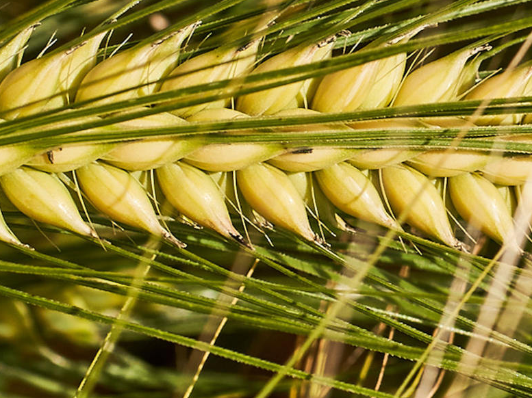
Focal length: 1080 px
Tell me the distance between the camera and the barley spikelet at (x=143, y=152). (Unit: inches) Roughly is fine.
3
